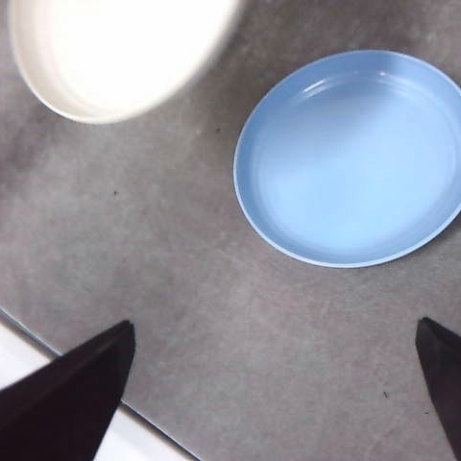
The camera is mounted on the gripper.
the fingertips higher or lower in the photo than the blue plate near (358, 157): Lower
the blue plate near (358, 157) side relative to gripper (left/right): Right
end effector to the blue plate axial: 27 cm
